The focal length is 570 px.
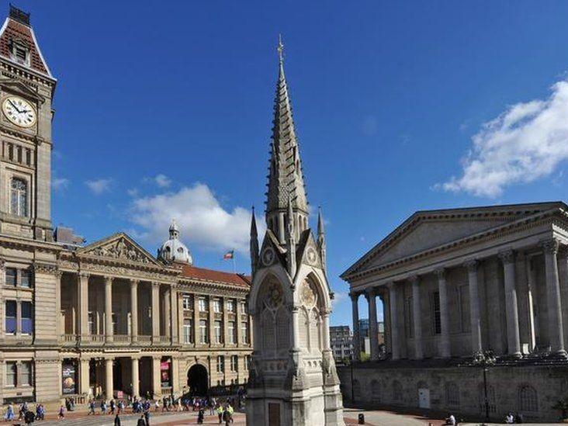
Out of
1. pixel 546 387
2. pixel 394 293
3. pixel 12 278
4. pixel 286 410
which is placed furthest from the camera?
pixel 394 293

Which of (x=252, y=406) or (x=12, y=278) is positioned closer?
(x=252, y=406)

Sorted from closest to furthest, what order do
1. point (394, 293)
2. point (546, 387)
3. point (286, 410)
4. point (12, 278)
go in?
point (286, 410) < point (546, 387) < point (12, 278) < point (394, 293)

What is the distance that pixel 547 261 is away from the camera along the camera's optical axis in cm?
4647

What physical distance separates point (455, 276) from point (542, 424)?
19.9 metres

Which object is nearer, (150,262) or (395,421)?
(395,421)

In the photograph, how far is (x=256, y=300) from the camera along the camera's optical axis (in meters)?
26.5

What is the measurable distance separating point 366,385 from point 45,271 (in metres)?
36.0

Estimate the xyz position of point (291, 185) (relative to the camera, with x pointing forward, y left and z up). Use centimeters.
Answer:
(2692, -35, 132)

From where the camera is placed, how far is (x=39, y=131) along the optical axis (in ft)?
179

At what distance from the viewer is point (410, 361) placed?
198ft

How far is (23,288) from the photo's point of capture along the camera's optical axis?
51.2 m

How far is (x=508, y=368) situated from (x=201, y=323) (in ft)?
138

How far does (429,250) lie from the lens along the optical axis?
5855cm

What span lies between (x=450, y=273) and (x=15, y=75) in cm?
4678

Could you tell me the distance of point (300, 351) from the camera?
24.7m

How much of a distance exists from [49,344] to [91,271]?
10.8 meters

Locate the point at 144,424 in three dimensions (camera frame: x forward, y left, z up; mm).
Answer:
(36868, 9024, -13682)

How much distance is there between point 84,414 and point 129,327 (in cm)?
1458

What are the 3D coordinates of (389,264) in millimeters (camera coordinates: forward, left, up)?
(64903, -12016, -5855)

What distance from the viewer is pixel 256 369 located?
84.8ft

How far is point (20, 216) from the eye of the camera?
2061 inches
